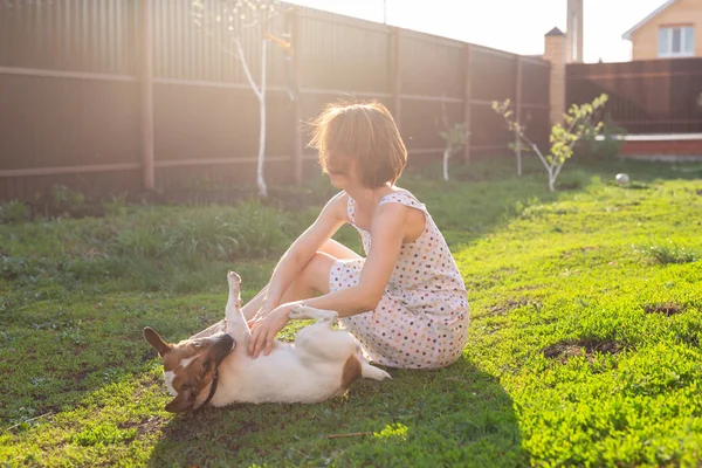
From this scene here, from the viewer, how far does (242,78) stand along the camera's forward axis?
413 inches

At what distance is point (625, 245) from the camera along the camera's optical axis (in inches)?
260

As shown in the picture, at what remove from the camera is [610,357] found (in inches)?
139

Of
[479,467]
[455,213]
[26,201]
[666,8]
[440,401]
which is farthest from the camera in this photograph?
[666,8]

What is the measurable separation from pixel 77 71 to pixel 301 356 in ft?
20.2

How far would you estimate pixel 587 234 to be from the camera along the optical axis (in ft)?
26.0

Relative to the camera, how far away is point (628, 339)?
3713mm

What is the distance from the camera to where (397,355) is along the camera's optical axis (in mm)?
3732

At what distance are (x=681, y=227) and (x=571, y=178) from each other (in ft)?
18.1

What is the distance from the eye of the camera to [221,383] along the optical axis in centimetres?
329

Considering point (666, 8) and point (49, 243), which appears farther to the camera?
point (666, 8)

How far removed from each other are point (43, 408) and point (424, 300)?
1.74 m

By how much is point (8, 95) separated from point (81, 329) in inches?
155

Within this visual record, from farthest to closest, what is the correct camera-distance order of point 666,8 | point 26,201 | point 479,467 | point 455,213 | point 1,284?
point 666,8 → point 455,213 → point 26,201 → point 1,284 → point 479,467

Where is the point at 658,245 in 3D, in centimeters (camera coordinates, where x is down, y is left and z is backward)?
(8, -223, -593)

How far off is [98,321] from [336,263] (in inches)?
73.0

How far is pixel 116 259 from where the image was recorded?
20.4 ft

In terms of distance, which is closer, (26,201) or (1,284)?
(1,284)

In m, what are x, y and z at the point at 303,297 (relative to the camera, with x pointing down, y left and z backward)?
(0.32, 0.24, -4.07)

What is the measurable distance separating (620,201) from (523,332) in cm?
674

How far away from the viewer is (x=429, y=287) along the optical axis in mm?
3730

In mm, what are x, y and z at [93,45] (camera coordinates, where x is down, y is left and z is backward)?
(-1981, 2704, -8555)

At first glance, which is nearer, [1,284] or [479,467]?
[479,467]
